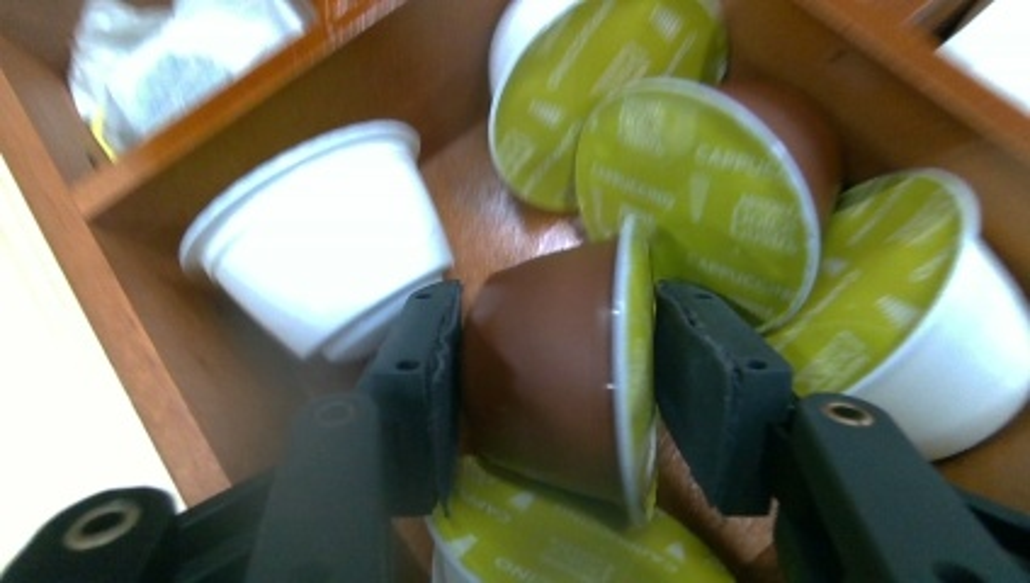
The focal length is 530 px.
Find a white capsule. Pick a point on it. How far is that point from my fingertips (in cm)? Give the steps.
Where the fingertips would meet: pixel (555, 321), depth ≈ 11.2 cm
White capsule: pixel (321, 248), depth ≈ 9.1 cm
Forward = object depth − fingertip depth = 9.1 − 11.2 = -2.1 cm
Right of the fingertips ≈ -4.2 cm
Down from the fingertips ≈ -1.4 cm
Total distance = √(forward² + right² + down²) = √((-2.1)² + (-4.2)² + (-1.4)²) = 4.9 cm
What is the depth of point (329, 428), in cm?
6.2
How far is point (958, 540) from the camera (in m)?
0.046
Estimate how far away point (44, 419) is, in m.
0.134
